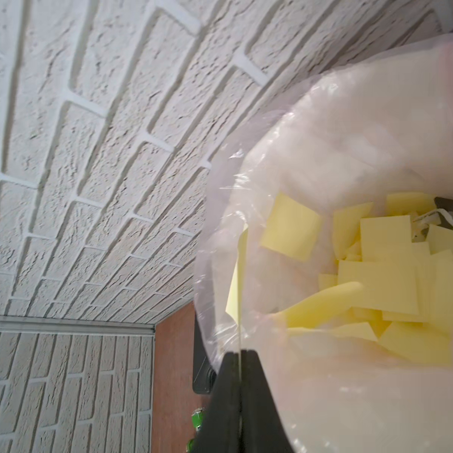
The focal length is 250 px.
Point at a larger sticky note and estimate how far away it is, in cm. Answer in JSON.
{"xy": [384, 231], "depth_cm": 28.0}
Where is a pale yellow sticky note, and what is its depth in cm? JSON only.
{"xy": [346, 218], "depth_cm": 28.9}
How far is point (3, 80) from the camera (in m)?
0.266
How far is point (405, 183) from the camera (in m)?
0.246
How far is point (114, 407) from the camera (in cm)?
82.7
